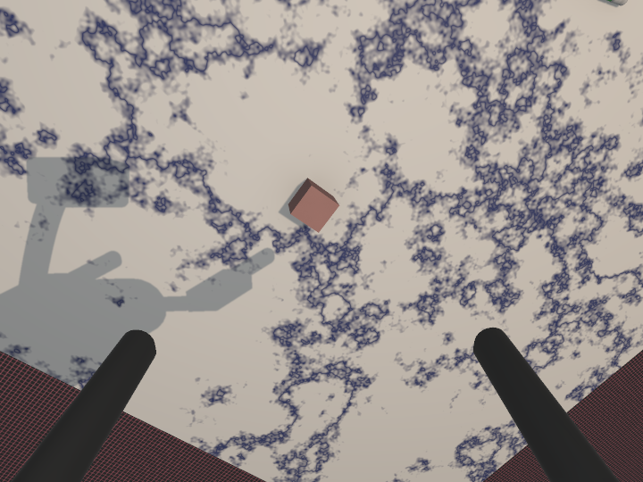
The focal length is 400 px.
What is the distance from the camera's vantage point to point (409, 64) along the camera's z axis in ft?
0.999

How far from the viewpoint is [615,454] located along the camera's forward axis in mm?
1618

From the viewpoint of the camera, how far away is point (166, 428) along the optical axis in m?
0.397

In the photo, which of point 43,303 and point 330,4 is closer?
point 330,4

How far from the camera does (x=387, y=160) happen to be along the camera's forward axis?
329 millimetres

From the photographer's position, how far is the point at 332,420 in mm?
425

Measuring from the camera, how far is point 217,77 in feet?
0.947

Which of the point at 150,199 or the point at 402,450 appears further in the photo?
the point at 402,450

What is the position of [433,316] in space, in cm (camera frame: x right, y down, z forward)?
(11.2, 7.5, 39.4)

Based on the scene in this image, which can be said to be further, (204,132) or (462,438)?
(462,438)

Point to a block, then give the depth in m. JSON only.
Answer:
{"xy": [313, 205], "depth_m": 0.306}

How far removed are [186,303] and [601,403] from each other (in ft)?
5.684

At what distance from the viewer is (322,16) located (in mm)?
284

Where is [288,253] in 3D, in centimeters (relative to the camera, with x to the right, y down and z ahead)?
(-2.9, 1.1, 34.7)

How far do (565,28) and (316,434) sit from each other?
1.447 ft

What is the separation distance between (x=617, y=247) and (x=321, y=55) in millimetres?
345

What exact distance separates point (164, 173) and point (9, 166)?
0.355 ft

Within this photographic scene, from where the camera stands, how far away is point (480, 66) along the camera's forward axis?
313mm
